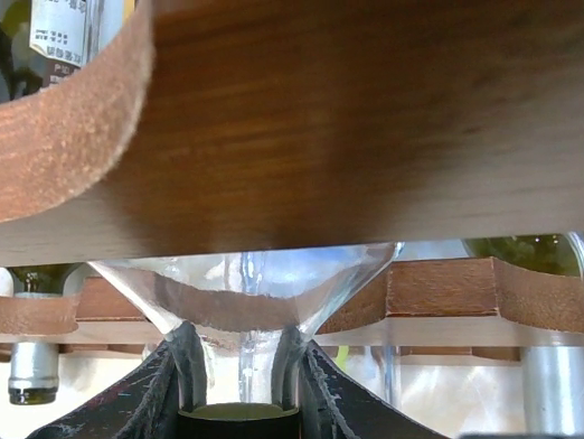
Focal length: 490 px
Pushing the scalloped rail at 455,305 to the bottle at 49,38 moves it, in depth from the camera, farther
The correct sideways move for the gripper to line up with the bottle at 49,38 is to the left.
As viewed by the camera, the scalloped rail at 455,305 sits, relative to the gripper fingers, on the right.
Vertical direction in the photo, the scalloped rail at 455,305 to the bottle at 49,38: up.
